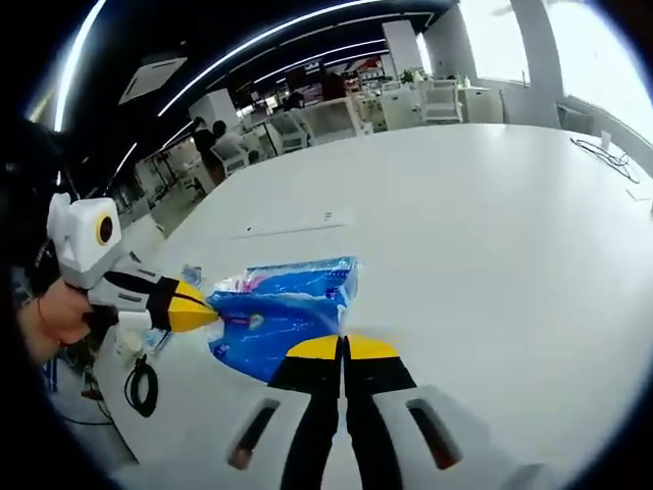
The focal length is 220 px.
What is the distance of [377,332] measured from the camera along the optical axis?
212 mm

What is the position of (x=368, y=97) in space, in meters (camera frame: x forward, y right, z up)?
(2.474, 0.427, 1.928)

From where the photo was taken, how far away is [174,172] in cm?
374.1

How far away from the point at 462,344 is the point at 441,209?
231 mm

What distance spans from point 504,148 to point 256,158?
2942 mm

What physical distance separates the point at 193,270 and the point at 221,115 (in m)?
5.09

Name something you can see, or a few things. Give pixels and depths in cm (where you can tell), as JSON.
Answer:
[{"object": "tissue pack", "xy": [281, 303], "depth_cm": 14.3}, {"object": "black cable coil", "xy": [139, 382]}]

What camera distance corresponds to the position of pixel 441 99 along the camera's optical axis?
1943 millimetres

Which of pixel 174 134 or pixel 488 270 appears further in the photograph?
pixel 174 134

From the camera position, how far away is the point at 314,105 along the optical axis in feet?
4.98

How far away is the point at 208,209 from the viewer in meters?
0.70

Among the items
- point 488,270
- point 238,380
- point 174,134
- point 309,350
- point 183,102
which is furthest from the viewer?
point 174,134

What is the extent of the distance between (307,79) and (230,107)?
277.5 centimetres

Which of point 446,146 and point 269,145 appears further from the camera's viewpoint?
point 269,145

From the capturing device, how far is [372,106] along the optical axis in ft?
8.52

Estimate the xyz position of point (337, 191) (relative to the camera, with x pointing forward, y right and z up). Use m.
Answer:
(0.481, -0.001, 0.106)

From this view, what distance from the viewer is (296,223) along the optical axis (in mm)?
427

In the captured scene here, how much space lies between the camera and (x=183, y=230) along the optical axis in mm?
652
